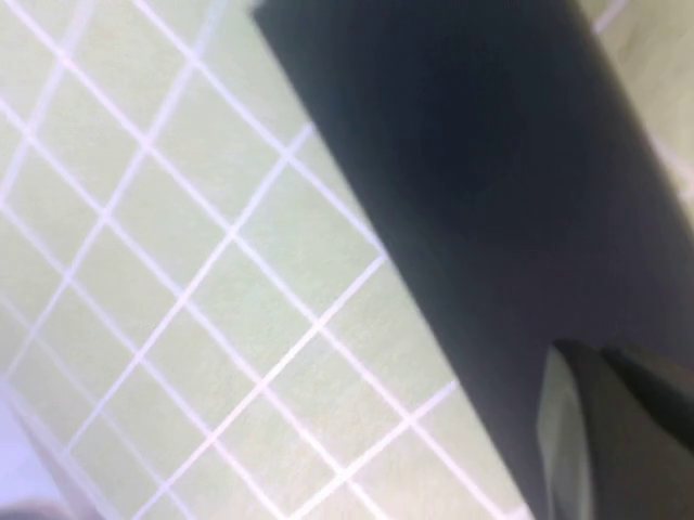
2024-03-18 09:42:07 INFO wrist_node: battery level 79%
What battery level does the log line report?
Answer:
79%
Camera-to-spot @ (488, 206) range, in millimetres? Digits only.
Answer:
201
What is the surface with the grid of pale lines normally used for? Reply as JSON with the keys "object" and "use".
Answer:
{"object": "tiled surface", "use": "a hard-wearing covering that is easy to wipe clean"}
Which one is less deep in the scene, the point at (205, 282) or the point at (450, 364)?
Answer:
point at (450, 364)
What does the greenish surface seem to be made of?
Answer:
It seems to be made of square tiles with pale lines of grout between them.
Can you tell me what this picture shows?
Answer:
It is a blurry close-up of a dark, flat, straight-edged object on a pale green tiled surface, with part of a dark gripper at the lower right.
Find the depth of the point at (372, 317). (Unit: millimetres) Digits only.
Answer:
231
